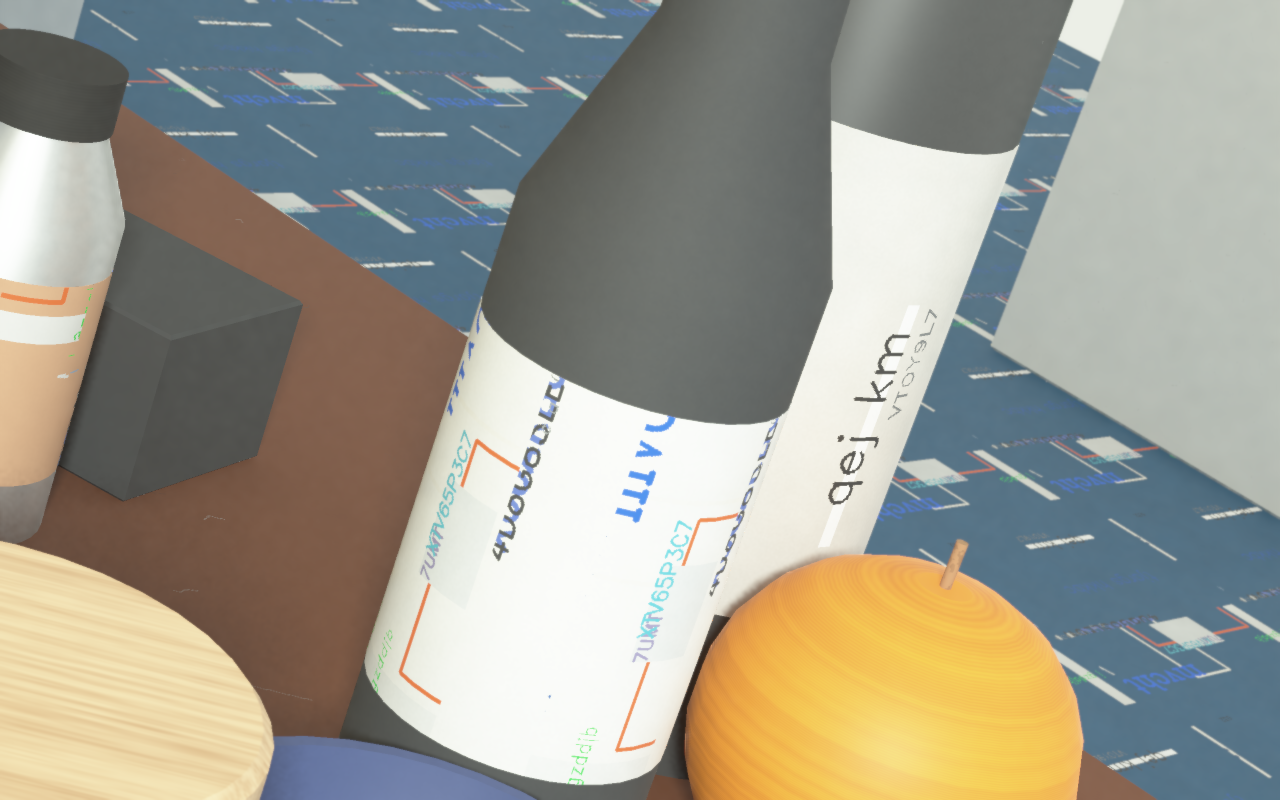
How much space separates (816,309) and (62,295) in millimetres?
183

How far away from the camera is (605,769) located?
606 millimetres

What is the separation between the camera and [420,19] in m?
4.382

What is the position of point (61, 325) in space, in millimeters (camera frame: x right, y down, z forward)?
(-122, -16, 691)

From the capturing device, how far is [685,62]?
56.9cm

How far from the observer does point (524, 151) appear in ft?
13.057

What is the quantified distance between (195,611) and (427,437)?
0.144 m

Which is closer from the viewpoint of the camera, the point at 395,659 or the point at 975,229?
the point at 395,659

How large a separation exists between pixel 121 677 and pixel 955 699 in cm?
23.0

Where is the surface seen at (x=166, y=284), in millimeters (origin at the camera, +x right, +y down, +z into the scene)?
(-110, -27, 763)

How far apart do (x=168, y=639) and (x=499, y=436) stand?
0.135 metres

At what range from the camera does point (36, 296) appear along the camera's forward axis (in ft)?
2.244

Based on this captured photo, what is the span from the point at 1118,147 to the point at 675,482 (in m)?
3.195

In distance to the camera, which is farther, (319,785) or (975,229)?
(975,229)

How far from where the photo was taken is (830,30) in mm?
572

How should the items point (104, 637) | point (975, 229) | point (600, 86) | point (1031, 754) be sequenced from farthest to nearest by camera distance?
point (975, 229)
point (1031, 754)
point (600, 86)
point (104, 637)

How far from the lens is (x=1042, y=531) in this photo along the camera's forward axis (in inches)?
131.51

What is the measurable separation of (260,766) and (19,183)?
0.882ft

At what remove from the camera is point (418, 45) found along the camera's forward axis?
4262mm

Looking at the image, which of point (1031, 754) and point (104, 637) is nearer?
point (104, 637)

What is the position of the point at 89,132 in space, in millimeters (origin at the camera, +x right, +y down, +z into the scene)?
(-114, -56, 682)

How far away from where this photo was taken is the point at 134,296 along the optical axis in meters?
0.750

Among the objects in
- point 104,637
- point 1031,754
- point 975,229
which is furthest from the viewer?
point 975,229
